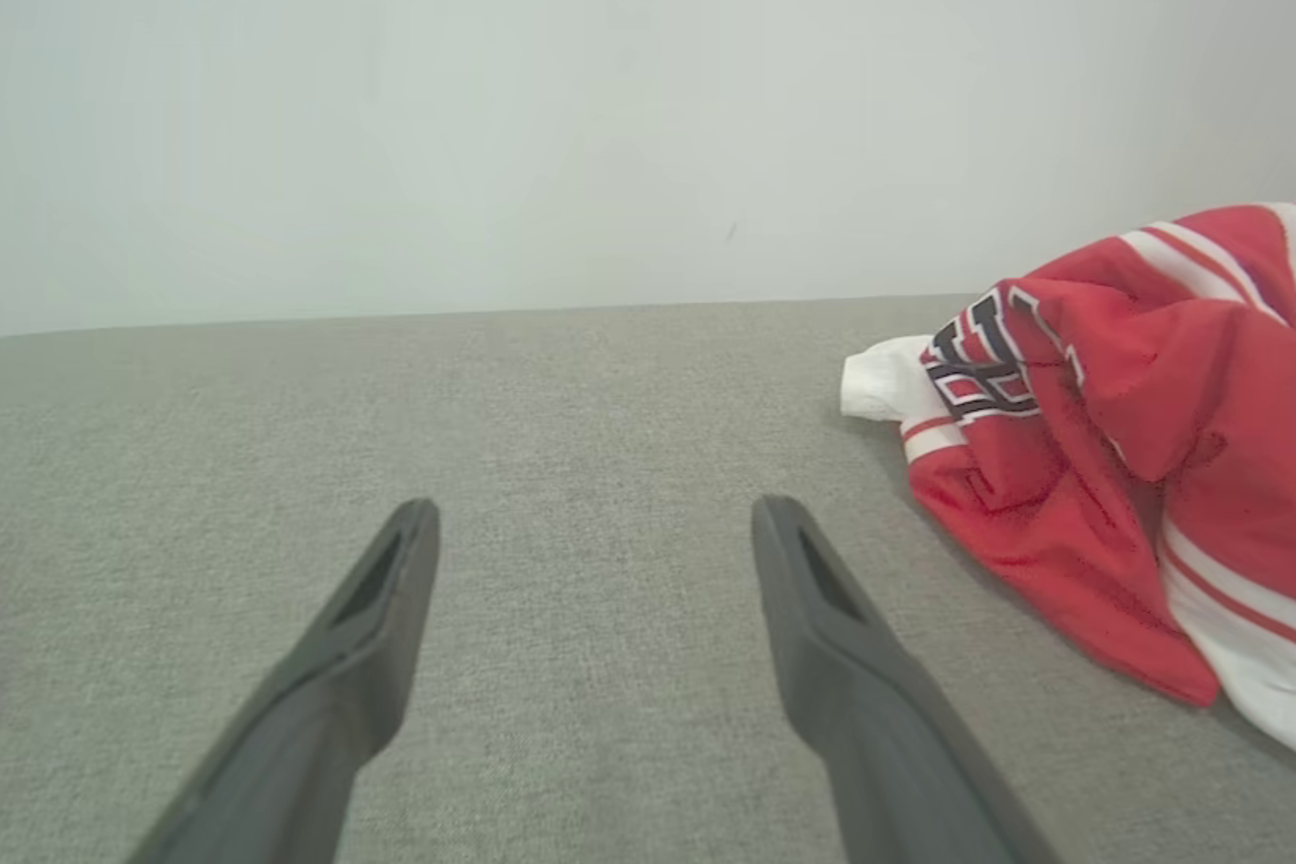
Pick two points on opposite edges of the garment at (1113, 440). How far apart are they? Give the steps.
Actual size: about 14.6 cm
Endpoints: (1072, 253), (1170, 698)
Size in the image = sqrt((1170 - 1072)^2 + (698 - 253)^2) = 456 px
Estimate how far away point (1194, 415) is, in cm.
21.0
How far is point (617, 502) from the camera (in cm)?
28.4
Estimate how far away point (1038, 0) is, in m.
0.578
